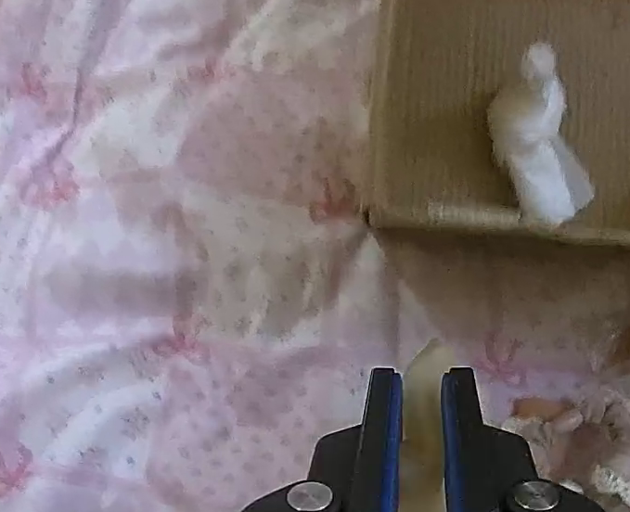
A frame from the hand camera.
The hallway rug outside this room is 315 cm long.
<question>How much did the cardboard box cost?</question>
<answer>I can't tell the box's price from a photo.</answer>
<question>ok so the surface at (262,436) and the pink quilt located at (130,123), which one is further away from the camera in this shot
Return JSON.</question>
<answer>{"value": "pink quilt located at (130,123)"}</answer>
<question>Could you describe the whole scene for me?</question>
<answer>A black gripper with blue inner edges reaches in from the bottom of the view, over a pink and white patterned fabric. At the upper right is a brown cardboard box with a twisted white bundle in it. Something frilly and pale sits near the lower right edge.</answer>
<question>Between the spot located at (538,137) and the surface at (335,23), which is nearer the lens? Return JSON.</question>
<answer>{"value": "spot located at (538,137)"}</answer>
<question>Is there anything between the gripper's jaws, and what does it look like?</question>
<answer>A pale, yellowish object with a pointed tip</answer>
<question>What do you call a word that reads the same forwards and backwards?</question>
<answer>It's called a palindrome.</answer>
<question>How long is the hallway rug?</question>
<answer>The hallway rug is 315 cm long.</answer>
